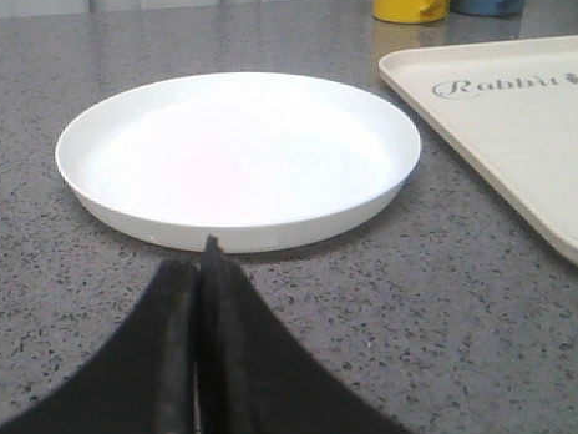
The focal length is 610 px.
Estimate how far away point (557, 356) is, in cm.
19.8
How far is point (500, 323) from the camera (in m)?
0.21
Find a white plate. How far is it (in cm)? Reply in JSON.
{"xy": [238, 156], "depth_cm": 33.7}
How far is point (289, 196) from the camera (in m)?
0.30
